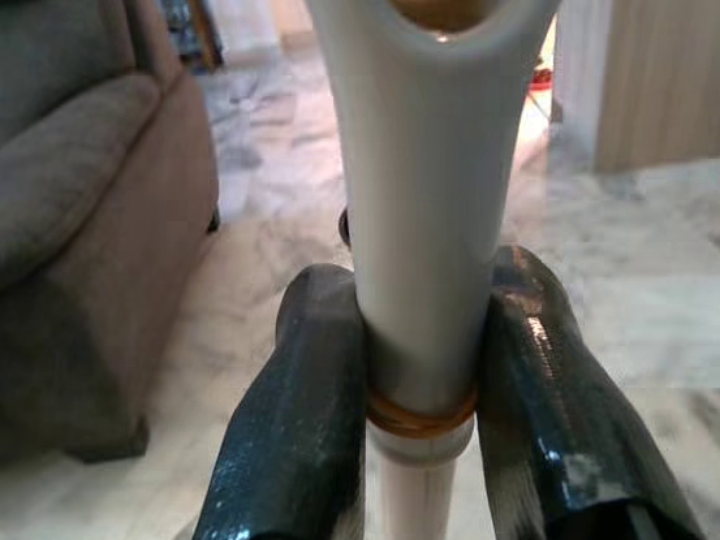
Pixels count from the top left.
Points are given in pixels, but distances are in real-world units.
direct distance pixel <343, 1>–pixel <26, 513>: 1204 mm.
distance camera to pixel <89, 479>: 1031 mm.
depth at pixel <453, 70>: 76 mm.
